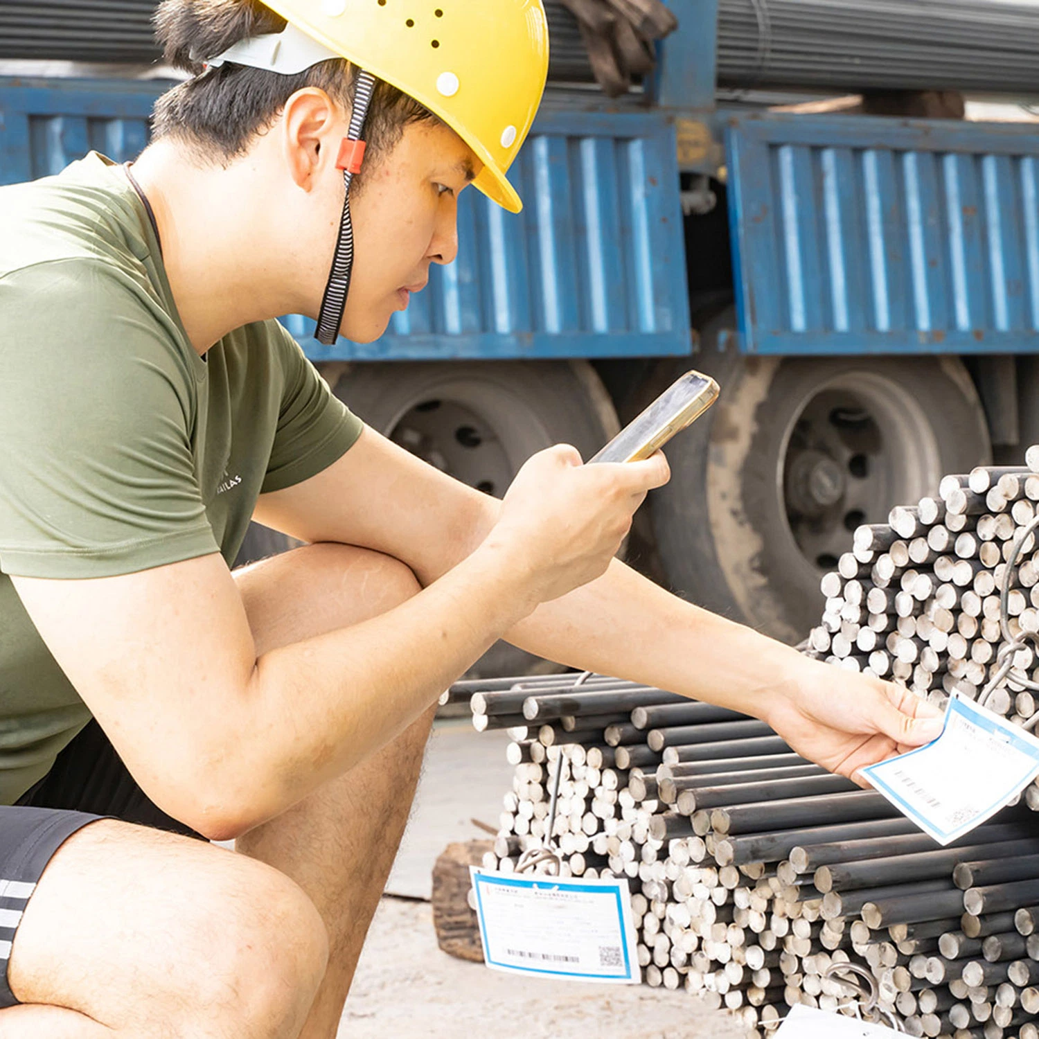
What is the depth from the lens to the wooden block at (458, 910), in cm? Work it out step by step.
Edge pixels: (468, 840), (457, 958)
Real span across the view ≈ 25.9 cm
Span in pixels = √((468 − 457)² + (958 − 840)²) = 119 px
Focal length ≈ 1410 px
Depth = focal length × real span ÷ span in pixels = 1410 × 25.9 ÷ 119 = 306.9 cm
